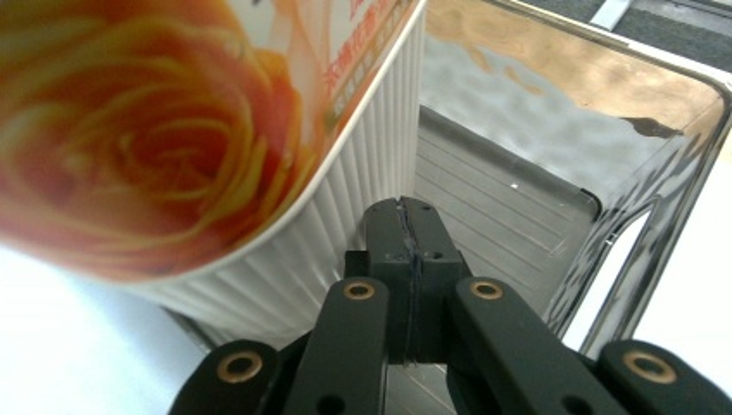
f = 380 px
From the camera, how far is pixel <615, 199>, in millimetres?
Estimated at 167mm.
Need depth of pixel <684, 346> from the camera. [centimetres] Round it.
15cm.
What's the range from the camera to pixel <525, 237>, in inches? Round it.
The depth is 7in.
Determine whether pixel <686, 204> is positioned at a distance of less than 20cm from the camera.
yes
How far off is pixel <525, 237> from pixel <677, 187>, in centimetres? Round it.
Approximately 7cm.
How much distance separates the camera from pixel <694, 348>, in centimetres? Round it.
15cm, roughly.
